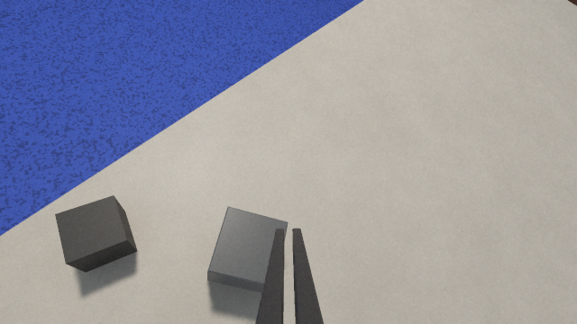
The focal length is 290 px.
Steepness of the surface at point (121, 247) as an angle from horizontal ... 89°
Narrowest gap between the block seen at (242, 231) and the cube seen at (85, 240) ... 6 cm
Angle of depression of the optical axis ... 57°
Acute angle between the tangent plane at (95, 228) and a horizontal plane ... 0°
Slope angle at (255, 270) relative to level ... 0°
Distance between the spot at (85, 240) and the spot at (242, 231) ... 11 cm
